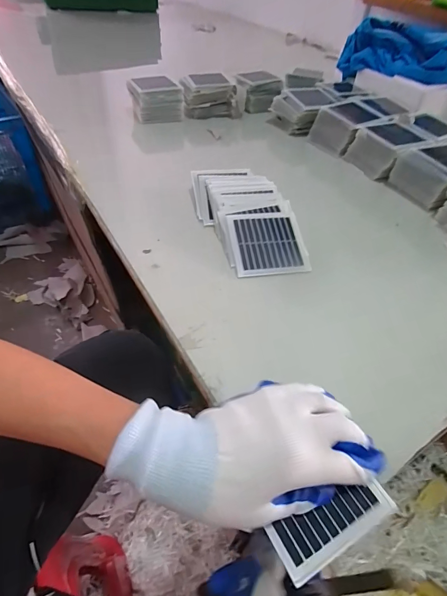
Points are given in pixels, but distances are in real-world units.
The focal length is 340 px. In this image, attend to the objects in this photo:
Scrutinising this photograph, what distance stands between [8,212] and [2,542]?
1.72 m

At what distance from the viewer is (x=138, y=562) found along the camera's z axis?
0.76 meters

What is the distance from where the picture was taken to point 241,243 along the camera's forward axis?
1.439 ft

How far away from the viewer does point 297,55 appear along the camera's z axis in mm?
1549

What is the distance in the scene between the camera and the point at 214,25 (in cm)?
158.0

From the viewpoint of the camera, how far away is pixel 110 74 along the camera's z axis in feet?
5.87

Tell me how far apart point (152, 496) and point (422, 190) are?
0.61m

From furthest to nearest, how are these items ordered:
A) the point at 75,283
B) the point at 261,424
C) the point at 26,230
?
the point at 26,230 → the point at 75,283 → the point at 261,424

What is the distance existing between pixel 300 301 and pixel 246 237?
13.71 inches

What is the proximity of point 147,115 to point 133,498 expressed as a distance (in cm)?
93.6

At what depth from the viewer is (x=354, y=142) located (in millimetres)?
641

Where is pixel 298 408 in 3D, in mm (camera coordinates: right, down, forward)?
(52, 77, 238)

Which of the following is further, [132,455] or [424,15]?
[424,15]

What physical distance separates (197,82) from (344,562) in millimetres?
1015

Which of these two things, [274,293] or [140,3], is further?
[140,3]

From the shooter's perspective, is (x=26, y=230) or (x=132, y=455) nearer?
(x=132, y=455)

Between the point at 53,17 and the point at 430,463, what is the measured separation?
248.2 centimetres

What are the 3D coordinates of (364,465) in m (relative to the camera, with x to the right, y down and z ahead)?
(0.102, 0.121, 0.247)

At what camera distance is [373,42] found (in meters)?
0.81

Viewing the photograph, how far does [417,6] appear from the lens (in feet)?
2.48

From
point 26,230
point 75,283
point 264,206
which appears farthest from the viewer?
point 26,230

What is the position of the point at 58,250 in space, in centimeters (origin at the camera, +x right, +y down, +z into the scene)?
(-77.7, -22.3, 161.4)

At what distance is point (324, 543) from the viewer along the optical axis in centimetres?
23.3
